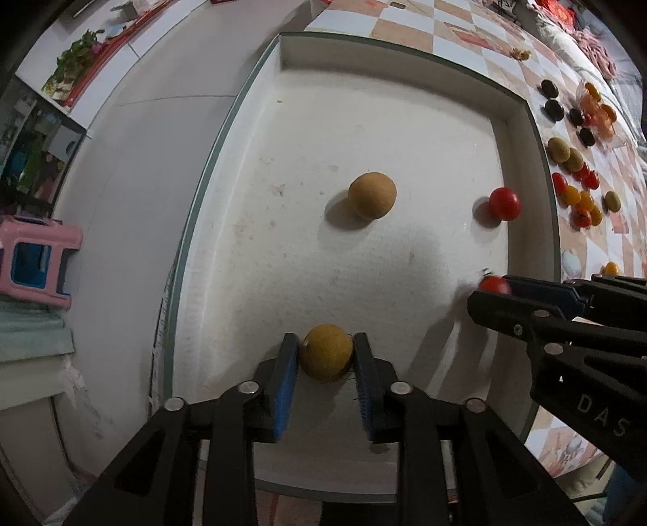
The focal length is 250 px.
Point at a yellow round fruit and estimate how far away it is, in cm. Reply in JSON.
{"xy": [326, 358], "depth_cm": 10.4}
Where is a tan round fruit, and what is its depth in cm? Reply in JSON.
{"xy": [372, 195], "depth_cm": 11.5}
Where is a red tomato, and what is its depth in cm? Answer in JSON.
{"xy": [504, 203], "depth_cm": 12.2}
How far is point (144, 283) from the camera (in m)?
0.139
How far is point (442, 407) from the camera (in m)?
0.071
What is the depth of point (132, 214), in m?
0.144
